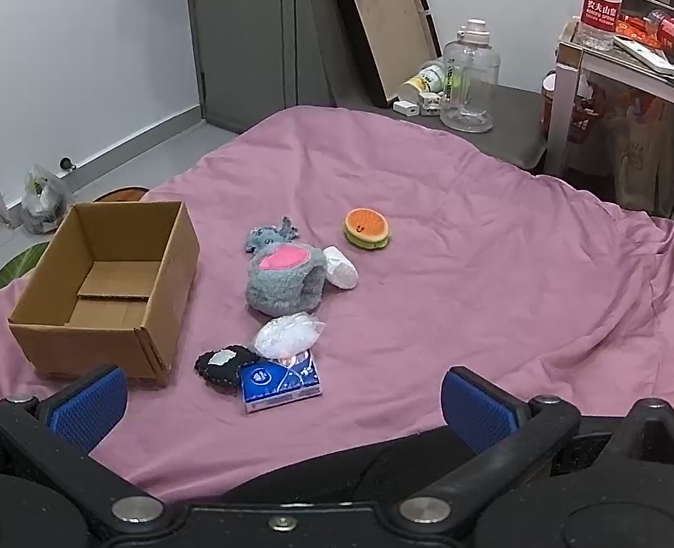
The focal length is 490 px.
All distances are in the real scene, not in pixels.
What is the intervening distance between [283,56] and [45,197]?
0.929m

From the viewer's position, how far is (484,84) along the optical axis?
91.4 centimetres

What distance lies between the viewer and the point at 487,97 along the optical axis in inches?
36.62

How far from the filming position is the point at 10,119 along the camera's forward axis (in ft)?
4.086

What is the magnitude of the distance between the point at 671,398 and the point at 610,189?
2.802 ft

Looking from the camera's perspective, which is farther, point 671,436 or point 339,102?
point 339,102

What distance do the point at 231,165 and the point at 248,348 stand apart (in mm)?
389

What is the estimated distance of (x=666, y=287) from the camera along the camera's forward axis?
575 millimetres

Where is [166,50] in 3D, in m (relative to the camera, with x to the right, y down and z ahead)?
(-0.643, -0.862, 1.663)

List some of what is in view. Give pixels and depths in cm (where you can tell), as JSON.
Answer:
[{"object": "pink bedspread", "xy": [499, 291], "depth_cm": 57.4}, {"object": "leaning tray", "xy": [377, 15], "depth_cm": 103.3}, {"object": "orange burger-like toy", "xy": [367, 228], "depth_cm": 63.8}, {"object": "large clear jug", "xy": [469, 81]}, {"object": "clear plastic bag", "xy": [289, 333]}, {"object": "desk", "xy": [663, 74], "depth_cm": 60.0}]

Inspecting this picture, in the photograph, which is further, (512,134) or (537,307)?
(512,134)

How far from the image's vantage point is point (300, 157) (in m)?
0.791

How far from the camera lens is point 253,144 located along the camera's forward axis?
834mm

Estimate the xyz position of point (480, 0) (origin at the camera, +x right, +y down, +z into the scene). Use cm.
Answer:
(39.4, -70.4, 110.5)

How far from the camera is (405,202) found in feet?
2.348

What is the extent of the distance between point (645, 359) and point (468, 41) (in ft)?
2.259

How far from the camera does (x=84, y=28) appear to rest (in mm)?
1327

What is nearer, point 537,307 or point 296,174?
point 537,307
